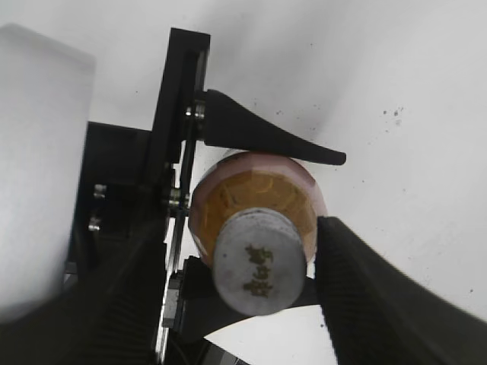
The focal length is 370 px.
how to center the jaws on the cap at pixel <259, 262>? left or right, up or down, how much
(in inches) Digits only. Use signs: + is right and down.
Answer: 0.2, 0.0
